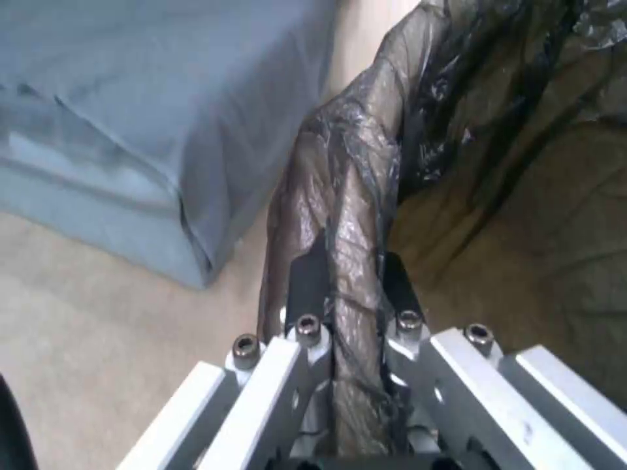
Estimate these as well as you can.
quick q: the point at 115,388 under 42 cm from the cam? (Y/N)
N.
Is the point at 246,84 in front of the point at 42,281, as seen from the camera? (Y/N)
Y.
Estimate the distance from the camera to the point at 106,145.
Around 47 cm.
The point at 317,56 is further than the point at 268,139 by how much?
Around 20 cm.
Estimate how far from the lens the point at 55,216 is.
Around 72 cm.
